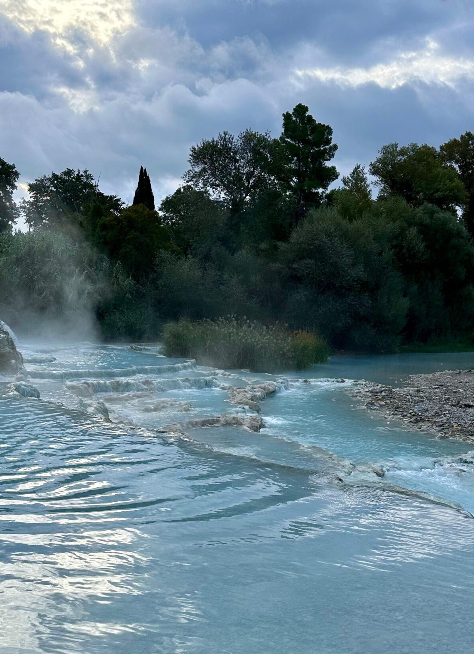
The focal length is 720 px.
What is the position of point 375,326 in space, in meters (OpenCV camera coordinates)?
(5.28, -0.02, 27.71)

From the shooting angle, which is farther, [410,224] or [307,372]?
[410,224]

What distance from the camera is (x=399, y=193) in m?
38.2

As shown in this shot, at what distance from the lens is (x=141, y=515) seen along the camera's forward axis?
4504 millimetres

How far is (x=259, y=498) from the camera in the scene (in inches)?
202

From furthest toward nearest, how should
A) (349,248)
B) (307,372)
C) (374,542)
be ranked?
(349,248) > (307,372) > (374,542)

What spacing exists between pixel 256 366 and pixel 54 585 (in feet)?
51.4

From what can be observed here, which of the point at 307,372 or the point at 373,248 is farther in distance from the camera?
the point at 373,248

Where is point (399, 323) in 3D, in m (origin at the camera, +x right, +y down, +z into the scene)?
(6.26, -0.12, 27.89)

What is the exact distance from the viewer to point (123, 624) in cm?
294

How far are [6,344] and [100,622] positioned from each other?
34.5 ft

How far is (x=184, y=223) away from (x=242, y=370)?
1952cm

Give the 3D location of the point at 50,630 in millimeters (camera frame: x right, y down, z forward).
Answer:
(-757, 1231, 2854)

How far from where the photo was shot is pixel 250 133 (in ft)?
122

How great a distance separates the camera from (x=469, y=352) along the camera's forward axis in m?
29.5

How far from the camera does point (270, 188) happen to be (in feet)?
118

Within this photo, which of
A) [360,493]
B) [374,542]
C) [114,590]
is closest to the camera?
[114,590]

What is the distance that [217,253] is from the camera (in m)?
31.2

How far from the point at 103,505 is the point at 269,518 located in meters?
1.09

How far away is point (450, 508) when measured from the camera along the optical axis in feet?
17.4

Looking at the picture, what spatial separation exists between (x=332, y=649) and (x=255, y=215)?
3227cm

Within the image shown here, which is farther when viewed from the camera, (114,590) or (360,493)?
(360,493)

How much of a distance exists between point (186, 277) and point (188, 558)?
2350 centimetres
